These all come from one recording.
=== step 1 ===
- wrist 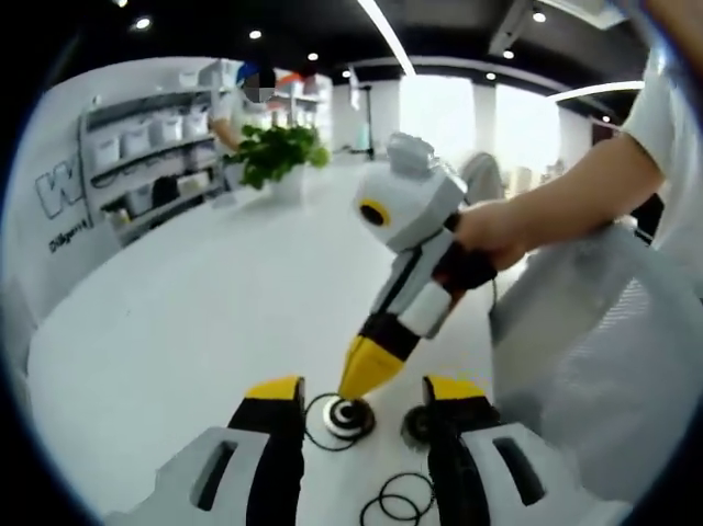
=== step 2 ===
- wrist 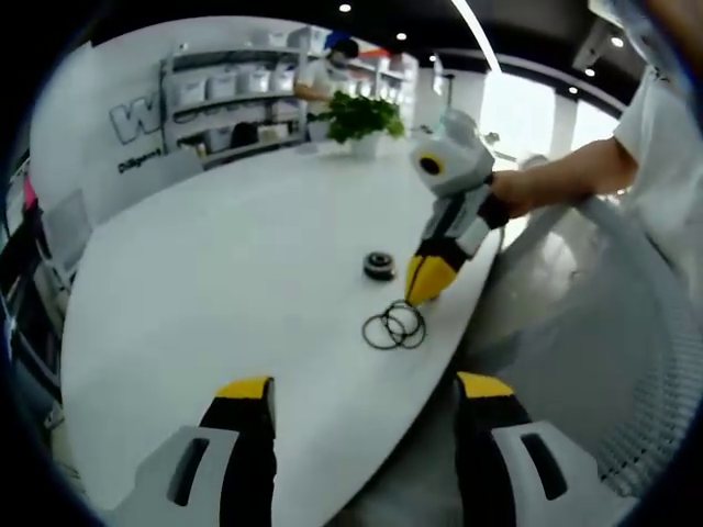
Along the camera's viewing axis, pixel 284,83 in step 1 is 2.555 meters out.
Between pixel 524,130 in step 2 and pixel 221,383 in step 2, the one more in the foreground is pixel 221,383 in step 2.
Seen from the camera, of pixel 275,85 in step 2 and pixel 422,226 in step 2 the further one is pixel 275,85 in step 2.
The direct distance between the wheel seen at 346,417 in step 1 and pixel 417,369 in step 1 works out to 0.095 meters.
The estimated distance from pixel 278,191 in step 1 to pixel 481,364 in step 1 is 0.782 meters.
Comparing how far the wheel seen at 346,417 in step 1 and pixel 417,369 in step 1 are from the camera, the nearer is the wheel seen at 346,417 in step 1.
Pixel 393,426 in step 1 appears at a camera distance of 0.168 meters.
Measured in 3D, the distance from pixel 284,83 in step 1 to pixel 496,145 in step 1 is 4.003 meters.
